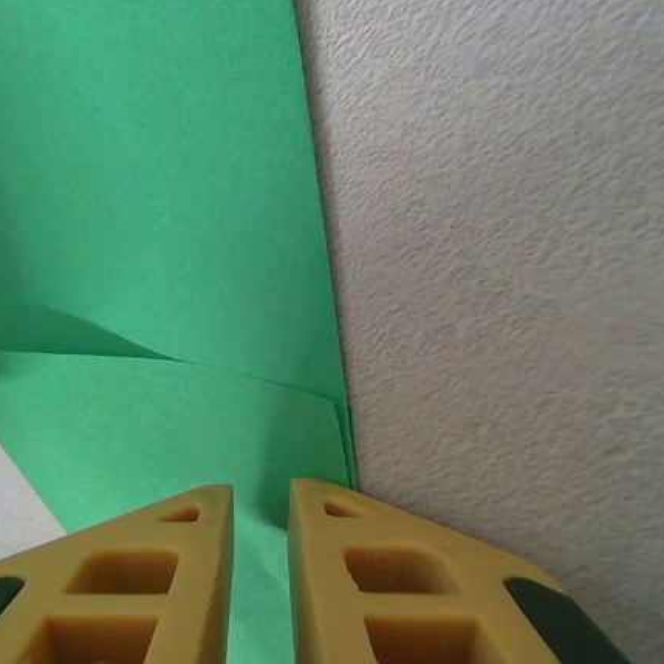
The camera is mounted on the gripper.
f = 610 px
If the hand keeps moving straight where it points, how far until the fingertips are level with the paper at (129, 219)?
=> 0.023 metres.
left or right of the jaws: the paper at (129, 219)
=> Left.
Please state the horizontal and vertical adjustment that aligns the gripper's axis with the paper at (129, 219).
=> Left by 0.022 metres and up by 0.039 metres.
